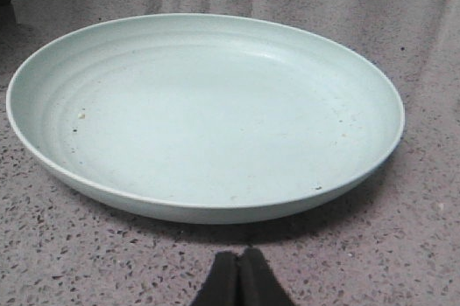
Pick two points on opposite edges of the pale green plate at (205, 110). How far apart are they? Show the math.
True size ≈ 18.7 cm
Opposite edges: (8, 118), (404, 118)
Apparent size = 404 - 8 = 396 px
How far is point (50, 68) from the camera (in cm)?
25.0
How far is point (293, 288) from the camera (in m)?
0.168
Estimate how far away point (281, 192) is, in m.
0.207
